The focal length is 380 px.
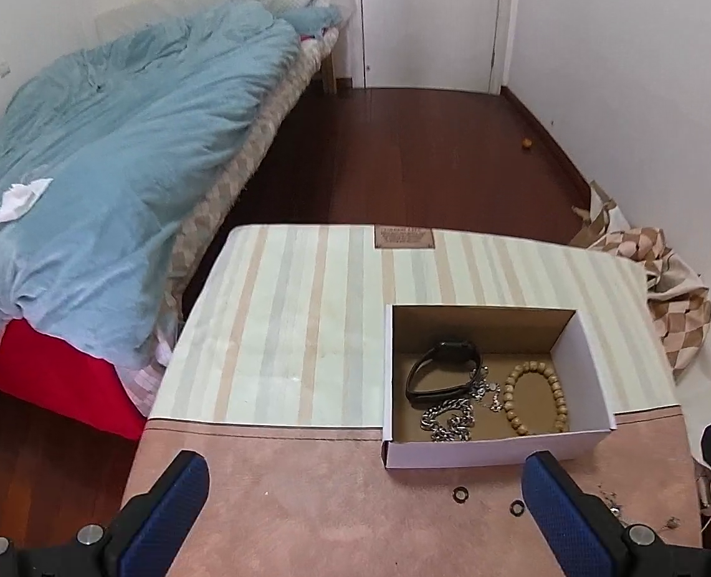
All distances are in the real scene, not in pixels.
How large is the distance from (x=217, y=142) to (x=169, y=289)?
25.2 centimetres

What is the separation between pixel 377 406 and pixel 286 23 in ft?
4.941

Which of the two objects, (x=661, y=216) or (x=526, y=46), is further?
(x=526, y=46)

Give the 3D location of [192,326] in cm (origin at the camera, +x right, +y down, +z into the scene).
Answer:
(-18.3, 3.8, 40.1)

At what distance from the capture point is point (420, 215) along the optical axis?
1251 millimetres

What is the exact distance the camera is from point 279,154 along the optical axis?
62.86 inches

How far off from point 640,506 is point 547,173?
153.1cm

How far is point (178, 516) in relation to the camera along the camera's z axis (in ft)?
0.256

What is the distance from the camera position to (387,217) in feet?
4.089

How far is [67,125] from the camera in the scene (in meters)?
0.745

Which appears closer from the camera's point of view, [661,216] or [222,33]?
[661,216]

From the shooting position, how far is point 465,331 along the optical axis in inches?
13.16

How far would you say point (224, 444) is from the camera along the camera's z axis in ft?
1.009

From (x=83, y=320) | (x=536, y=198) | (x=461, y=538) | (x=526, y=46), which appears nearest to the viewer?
(x=461, y=538)

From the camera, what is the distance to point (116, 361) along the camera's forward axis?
15.08 inches

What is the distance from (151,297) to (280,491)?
0.269 metres

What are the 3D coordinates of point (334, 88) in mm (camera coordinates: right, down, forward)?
(-132, -1233, 2115)

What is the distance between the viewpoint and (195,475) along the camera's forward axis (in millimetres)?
92

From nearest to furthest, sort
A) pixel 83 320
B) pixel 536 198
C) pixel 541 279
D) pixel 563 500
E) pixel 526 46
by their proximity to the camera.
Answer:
pixel 563 500 → pixel 83 320 → pixel 541 279 → pixel 536 198 → pixel 526 46

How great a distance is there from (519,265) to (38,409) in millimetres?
1242

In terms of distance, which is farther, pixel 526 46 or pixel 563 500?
pixel 526 46

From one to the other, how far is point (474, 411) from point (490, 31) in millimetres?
2378

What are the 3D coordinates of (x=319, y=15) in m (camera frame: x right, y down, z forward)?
(-0.176, -1.352, 1.515)
